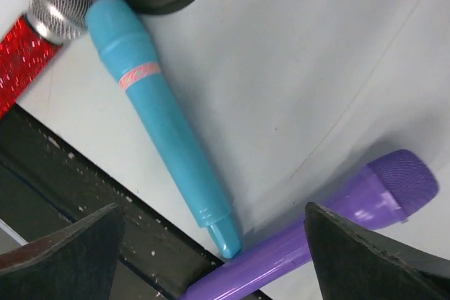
The lateral move that lines the hand up with the purple microphone is 117 millimetres to the right.
In the pointing direction, the distance still to close between the jaws and the purple microphone is 40 millimetres.
